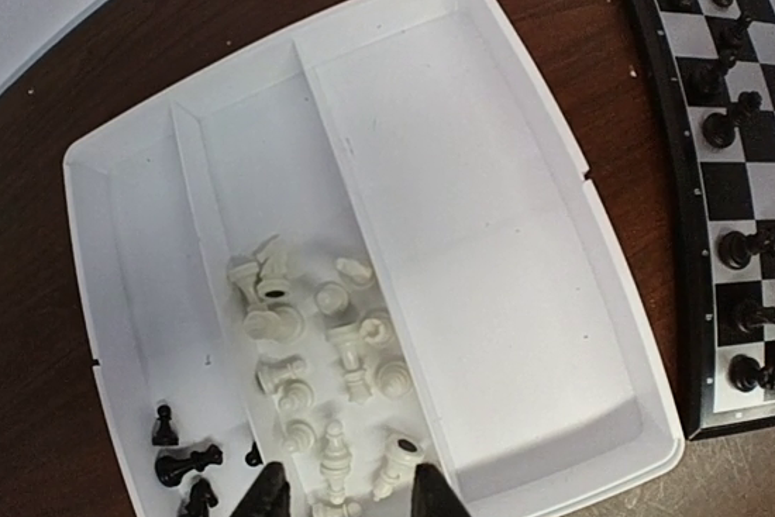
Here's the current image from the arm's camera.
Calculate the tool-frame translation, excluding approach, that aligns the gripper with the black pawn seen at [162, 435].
10.8 cm left / 11.6 cm down
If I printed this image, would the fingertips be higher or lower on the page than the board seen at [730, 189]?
Lower
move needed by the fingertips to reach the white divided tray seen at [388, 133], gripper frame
2.0 cm right / 3.5 cm up / 19.2 cm forward
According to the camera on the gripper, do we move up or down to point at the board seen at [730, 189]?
Up
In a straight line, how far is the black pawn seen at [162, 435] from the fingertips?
19.3 cm
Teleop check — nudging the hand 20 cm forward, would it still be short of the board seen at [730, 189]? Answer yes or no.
No
